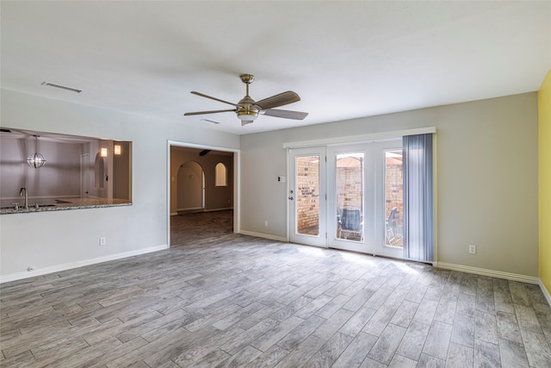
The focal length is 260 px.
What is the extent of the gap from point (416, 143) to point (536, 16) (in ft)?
7.88

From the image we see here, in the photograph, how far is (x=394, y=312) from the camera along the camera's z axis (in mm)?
2697

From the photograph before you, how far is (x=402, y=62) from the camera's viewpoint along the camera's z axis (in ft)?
8.70

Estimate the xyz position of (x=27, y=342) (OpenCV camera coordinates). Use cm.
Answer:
(-207, 132, 218)

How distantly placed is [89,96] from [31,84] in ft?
2.00

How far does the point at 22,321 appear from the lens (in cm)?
252

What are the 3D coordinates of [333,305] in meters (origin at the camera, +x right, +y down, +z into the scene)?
(0.63, 1.32, 2.85)

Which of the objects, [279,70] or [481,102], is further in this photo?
[481,102]

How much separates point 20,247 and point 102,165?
9.70 ft

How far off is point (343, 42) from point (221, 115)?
2894 mm

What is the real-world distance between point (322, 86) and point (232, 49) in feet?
4.43

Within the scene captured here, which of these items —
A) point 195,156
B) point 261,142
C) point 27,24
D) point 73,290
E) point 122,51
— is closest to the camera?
point 27,24

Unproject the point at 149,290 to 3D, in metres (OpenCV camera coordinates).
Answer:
(-1.55, 1.31, 3.22)

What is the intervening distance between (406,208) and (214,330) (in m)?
3.43

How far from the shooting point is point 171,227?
766 cm

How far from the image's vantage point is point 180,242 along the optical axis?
573 cm

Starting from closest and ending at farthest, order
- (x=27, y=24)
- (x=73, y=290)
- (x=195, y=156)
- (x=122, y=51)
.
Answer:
(x=27, y=24), (x=122, y=51), (x=73, y=290), (x=195, y=156)

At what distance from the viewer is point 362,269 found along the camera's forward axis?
4008mm

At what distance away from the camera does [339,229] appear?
5.17 metres

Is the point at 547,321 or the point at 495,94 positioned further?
the point at 495,94

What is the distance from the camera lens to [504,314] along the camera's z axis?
2.65m

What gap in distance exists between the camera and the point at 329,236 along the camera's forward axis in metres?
5.29

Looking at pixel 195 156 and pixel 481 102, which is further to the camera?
pixel 195 156
